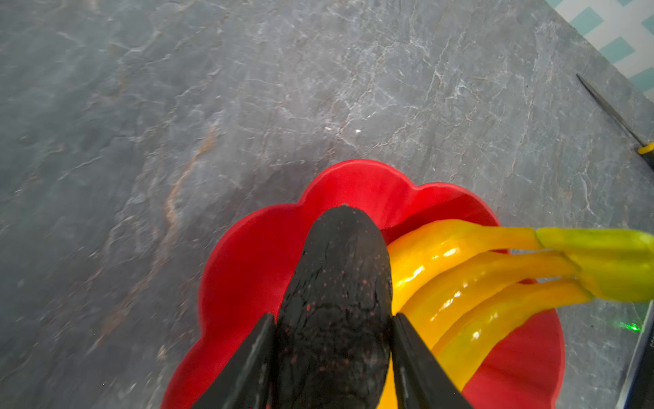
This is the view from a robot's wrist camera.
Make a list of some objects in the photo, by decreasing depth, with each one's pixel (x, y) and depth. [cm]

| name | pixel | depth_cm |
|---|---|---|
| yellow banana bunch | [464, 287] | 15.4 |
| red bowl | [246, 276] | 15.0 |

